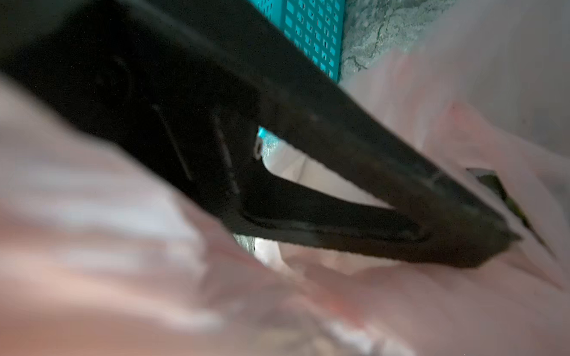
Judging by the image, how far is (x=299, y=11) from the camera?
25.1cm

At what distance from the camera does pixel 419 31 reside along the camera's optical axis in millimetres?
242

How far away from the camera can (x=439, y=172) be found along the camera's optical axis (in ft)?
0.17

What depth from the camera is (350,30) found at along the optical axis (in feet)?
1.00

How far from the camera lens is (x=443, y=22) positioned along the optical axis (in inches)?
8.91

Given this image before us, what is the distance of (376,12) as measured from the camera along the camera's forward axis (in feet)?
0.92

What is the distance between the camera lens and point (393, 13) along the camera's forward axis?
10.46 inches

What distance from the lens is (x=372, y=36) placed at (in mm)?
282

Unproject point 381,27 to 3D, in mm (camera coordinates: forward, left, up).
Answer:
(274, -91, 129)

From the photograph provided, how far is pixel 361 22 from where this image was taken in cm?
29.5
